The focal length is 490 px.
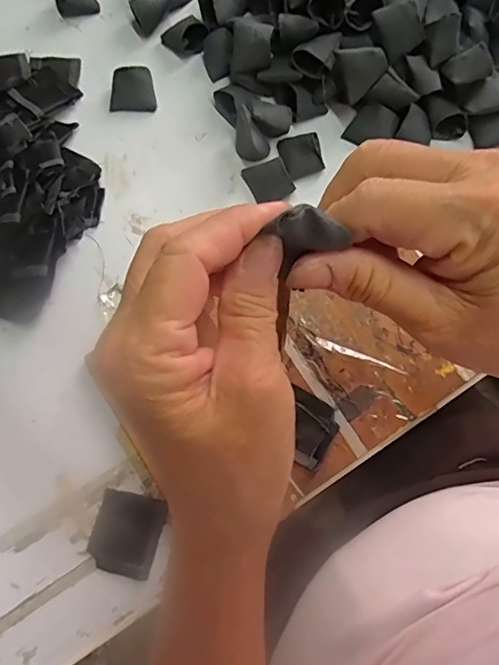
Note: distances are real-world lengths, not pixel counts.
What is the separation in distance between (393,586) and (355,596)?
26 mm

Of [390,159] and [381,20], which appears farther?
[381,20]

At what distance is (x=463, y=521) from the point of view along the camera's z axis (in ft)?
1.106

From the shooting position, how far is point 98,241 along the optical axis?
0.417 m

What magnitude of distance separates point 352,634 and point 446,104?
429mm

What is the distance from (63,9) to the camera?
1.563ft

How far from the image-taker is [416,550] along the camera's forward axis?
324mm

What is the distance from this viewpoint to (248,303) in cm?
15.8

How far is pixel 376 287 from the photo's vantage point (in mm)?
167

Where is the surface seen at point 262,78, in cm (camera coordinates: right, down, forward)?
(1.2, -22.9, 43.6)

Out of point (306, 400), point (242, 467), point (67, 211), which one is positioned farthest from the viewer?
point (67, 211)

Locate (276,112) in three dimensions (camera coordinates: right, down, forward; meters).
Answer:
(0.023, -0.188, 0.413)

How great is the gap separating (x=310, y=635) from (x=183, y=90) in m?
0.460

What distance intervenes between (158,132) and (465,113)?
276 mm

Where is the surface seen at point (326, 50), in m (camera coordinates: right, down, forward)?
(0.065, -0.240, 0.411)

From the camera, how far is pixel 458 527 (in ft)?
1.093

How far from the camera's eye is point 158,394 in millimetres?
141

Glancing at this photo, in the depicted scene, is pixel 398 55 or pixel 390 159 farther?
pixel 398 55

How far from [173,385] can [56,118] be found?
0.397 metres

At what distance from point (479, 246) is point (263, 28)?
0.363 meters

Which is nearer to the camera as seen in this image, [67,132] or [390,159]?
[390,159]

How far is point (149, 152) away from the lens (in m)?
0.441

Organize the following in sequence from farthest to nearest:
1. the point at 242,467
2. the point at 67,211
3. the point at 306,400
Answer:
the point at 67,211
the point at 306,400
the point at 242,467
